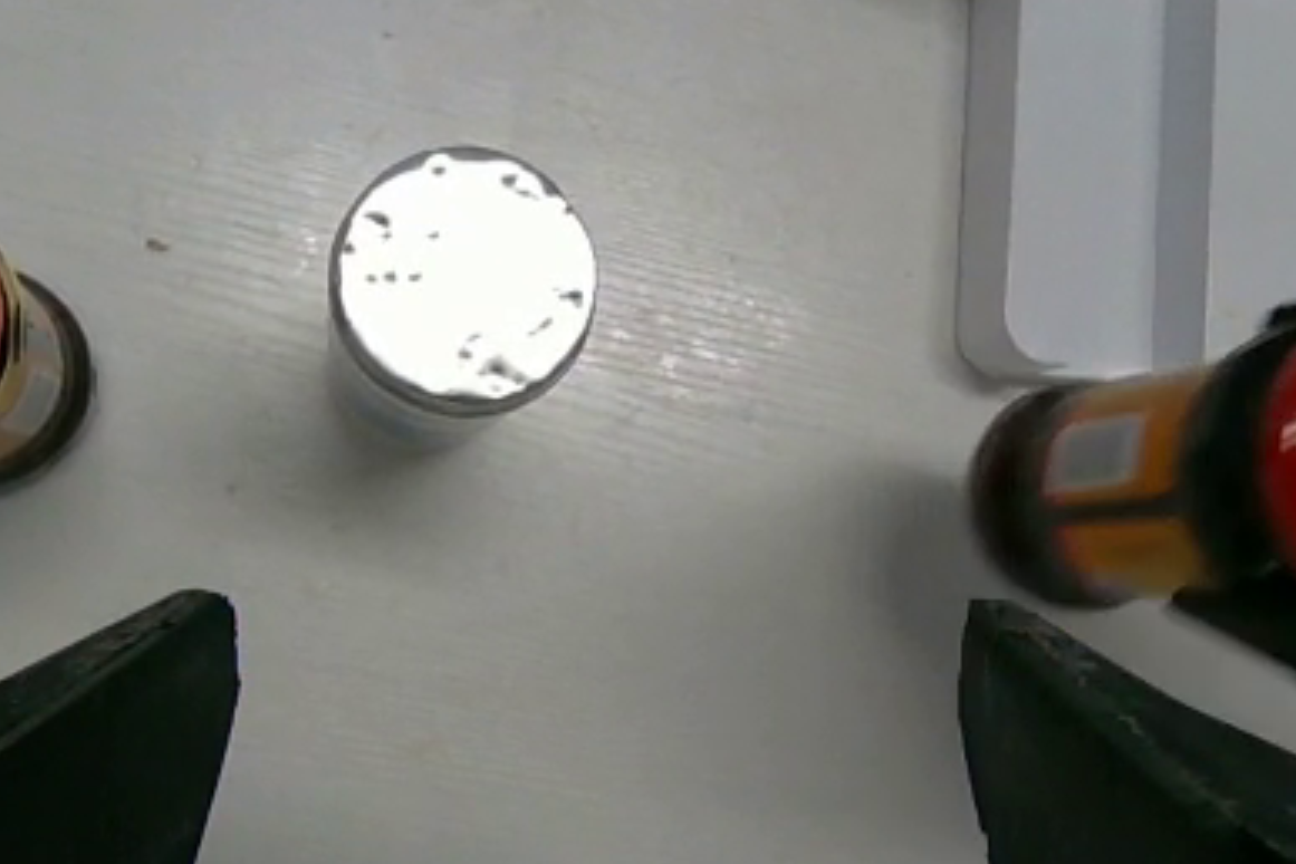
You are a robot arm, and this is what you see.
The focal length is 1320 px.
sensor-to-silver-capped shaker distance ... 28 cm.
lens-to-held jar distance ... 26 cm.
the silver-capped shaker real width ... 6 cm.
